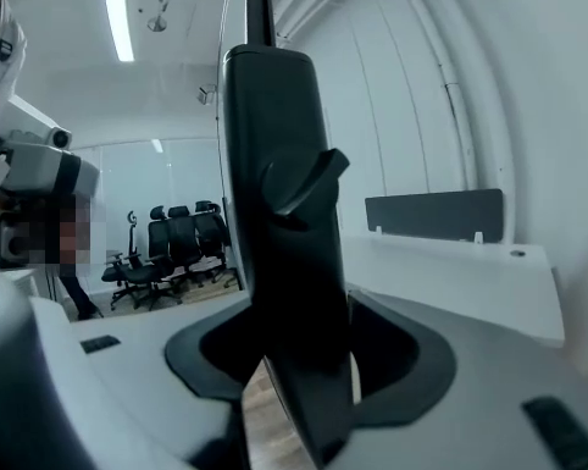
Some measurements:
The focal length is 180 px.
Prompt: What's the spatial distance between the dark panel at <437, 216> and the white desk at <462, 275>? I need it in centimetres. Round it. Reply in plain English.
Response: Best guess: 41 cm.

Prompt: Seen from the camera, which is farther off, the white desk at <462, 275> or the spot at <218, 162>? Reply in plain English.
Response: The spot at <218, 162> is more distant.

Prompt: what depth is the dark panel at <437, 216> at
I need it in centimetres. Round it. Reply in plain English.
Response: Approximately 77 cm.

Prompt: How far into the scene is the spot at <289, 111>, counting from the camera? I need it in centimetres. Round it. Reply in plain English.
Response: Looks like 6 cm.

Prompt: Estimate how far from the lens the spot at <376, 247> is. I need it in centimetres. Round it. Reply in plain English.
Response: Estimated at 96 cm.

